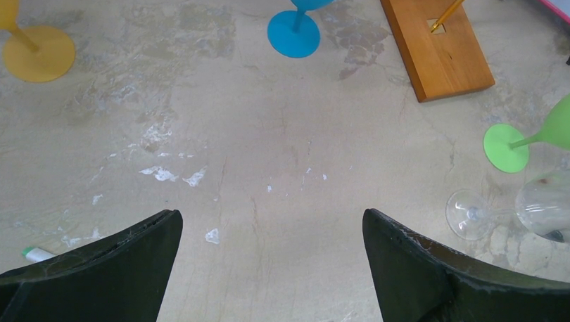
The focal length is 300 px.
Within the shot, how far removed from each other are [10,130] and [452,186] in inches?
21.26

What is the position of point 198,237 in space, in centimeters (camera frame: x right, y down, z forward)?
(-9.7, 8.6, 33.8)

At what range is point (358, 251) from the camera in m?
0.36

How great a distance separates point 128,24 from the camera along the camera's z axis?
0.39 m

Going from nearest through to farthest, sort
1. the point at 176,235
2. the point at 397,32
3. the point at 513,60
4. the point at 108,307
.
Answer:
1. the point at 108,307
2. the point at 176,235
3. the point at 397,32
4. the point at 513,60

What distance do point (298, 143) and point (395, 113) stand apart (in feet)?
0.48

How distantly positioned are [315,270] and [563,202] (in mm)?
243

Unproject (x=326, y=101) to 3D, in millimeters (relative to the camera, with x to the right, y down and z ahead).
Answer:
(55, -79, 405)

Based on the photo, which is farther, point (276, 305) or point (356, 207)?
point (356, 207)

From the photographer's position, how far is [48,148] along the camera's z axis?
33.4cm

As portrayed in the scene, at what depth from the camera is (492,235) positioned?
0.40 m

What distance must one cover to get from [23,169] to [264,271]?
0.937ft

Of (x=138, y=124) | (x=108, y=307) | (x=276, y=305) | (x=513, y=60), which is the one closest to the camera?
(x=108, y=307)

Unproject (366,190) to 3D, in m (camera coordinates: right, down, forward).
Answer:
(0.104, 0.037, 0.385)

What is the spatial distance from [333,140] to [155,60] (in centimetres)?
24.7

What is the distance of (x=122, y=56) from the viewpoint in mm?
373

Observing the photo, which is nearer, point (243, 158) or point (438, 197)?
point (243, 158)

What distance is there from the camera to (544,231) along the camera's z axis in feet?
0.92

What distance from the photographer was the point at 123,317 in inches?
3.73

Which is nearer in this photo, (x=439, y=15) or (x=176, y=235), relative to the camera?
(x=176, y=235)

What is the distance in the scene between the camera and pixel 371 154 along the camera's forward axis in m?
0.40

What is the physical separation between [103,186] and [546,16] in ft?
2.39

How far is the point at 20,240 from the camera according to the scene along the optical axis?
0.31m
